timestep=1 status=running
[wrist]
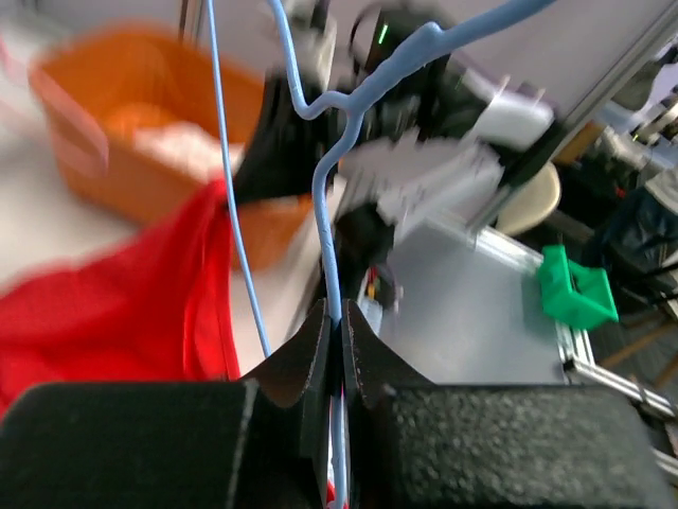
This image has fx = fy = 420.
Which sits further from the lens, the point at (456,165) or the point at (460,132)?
the point at (456,165)
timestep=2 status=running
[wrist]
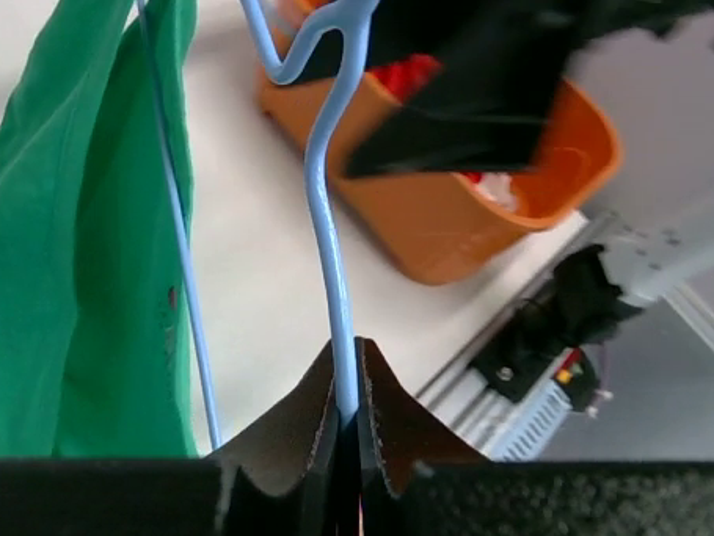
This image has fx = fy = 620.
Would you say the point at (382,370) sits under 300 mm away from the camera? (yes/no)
yes
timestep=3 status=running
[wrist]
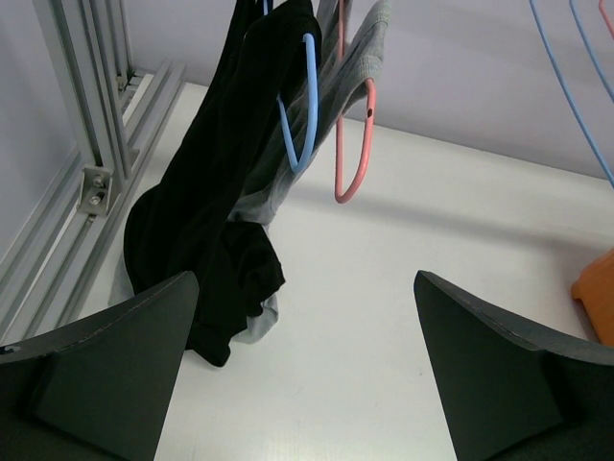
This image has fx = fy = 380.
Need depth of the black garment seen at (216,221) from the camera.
268 mm
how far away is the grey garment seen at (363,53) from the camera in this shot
200 mm
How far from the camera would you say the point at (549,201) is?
761 mm
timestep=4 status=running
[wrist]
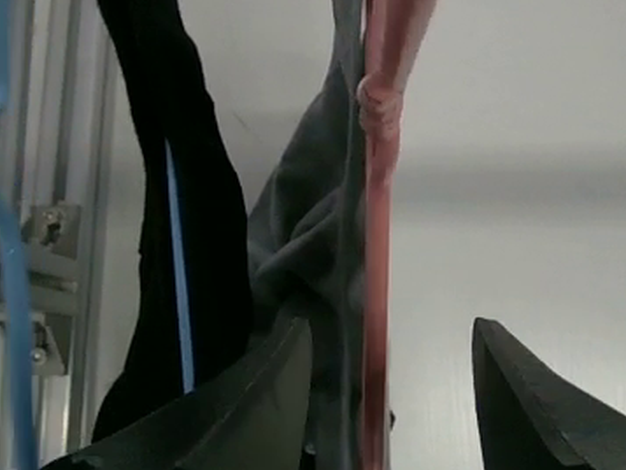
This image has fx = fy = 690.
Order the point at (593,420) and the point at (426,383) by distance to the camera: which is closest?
the point at (593,420)
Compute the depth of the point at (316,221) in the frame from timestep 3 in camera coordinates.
574 mm
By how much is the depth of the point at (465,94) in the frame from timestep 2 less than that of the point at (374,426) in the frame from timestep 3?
194 mm
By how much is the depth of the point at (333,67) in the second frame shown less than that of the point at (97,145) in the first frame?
208 mm
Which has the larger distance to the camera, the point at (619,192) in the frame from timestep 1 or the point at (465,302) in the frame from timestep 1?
the point at (619,192) in the frame from timestep 1
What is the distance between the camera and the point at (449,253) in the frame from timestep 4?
519 mm
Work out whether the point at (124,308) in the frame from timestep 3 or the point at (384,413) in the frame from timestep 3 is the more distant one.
the point at (384,413) in the frame from timestep 3
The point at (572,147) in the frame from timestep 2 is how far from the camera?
739 mm
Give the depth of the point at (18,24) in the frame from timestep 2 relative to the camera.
628 mm
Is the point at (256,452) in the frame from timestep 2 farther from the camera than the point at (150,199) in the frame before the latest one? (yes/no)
no
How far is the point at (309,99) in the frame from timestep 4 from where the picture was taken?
553 mm
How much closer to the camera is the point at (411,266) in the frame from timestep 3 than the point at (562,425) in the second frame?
113 mm
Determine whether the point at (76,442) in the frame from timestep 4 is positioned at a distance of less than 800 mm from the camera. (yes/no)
yes
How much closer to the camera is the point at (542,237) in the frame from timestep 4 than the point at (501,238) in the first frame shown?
462 mm
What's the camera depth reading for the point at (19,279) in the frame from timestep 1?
440 mm
